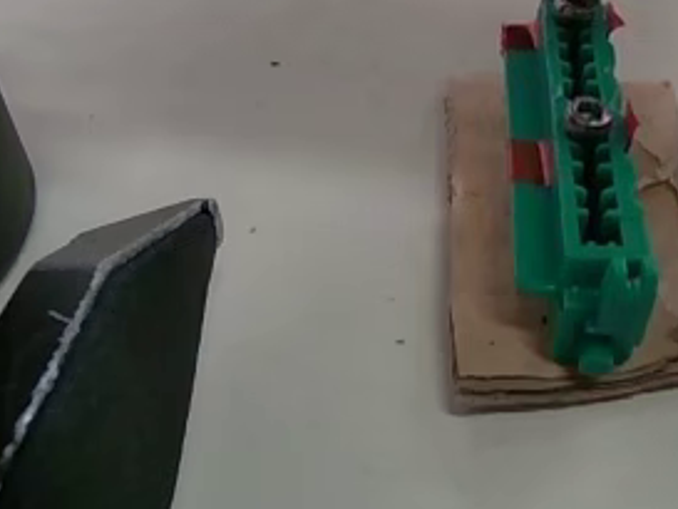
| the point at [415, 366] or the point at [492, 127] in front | the point at [415, 366] |
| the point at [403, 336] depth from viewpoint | 10.4 centimeters |
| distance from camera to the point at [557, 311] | 9.6 centimeters |
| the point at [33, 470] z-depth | 6.5 centimeters |
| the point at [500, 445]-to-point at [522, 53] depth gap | 2.2 centimeters |
